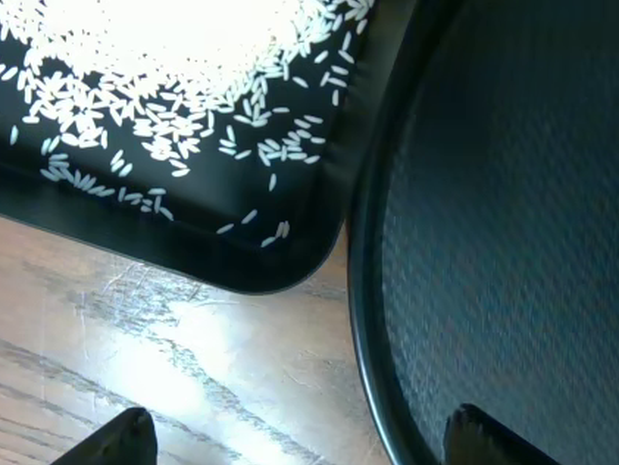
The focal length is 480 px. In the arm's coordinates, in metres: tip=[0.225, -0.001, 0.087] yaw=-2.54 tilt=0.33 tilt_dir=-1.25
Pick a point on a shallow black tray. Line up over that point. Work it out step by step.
Shallow black tray: pixel (255, 270)
Going straight down, the gripper lands at: (275, 311)
Error right in the picture ≈ -0.008 m
Error up in the picture ≈ 0.020 m
Picture right, in the arm's axes = (cos(yaw), sin(yaw)) = (cos(-2.54), sin(-2.54)) = (-0.824, -0.566)
Picture up, in the arm's axes = (-sin(yaw), cos(yaw)) = (0.566, -0.824)
Move = error right · picture right + error up · picture up = -0.008 · (-0.824, -0.566) + 0.020 · (0.566, -0.824) = (0.018, -0.012) m
New position = tip + move = (0.225, -0.001) + (0.018, -0.012) = (0.243, -0.013) m
Length of the move = √(0.018² + (-0.012)²) = 0.022 m
Already lined up (within 0.02 m)? 0.022 ≥ 0.02, so no
